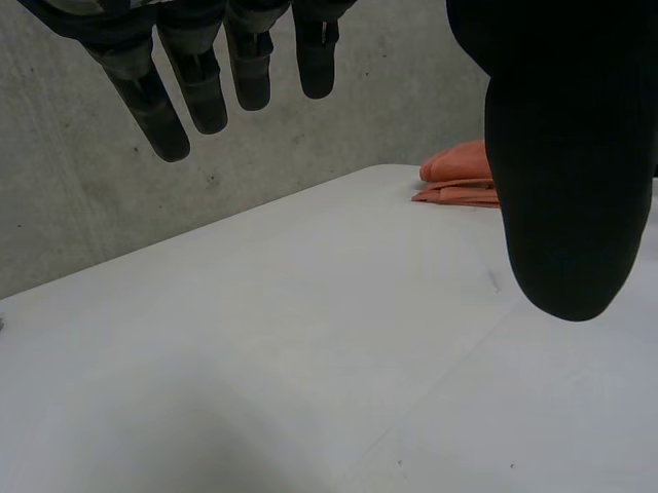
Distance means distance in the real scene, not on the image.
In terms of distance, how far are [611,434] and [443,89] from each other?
3.509ft

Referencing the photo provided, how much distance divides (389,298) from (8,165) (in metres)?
0.52

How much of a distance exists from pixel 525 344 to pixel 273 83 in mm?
649

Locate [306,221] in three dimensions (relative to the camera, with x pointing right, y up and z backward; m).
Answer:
(-0.037, 0.046, -0.653)

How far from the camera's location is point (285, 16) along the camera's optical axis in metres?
0.75

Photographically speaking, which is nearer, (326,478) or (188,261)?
(326,478)

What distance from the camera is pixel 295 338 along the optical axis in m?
0.35

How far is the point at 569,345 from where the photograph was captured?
0.30 m

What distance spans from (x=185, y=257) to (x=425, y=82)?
31.79 inches

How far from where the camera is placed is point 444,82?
3.675 ft

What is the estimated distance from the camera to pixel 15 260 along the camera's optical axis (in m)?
0.55

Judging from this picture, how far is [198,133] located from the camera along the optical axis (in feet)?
2.23

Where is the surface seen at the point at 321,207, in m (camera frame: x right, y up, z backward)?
(-0.015, 0.074, -0.711)

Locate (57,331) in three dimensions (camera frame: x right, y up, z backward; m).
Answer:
(-0.293, -0.087, -0.429)

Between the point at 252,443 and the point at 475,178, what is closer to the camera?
the point at 252,443

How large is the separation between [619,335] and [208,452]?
0.30 m

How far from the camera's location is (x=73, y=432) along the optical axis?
28.4 cm

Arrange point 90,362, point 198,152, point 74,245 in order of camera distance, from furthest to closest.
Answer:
point 198,152
point 74,245
point 90,362

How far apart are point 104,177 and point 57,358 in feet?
1.04

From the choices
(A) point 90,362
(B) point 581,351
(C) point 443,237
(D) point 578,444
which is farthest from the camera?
(C) point 443,237

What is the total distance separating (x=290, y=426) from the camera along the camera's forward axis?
26.4cm

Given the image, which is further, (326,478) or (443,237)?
(443,237)

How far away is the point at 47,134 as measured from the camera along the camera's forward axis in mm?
542
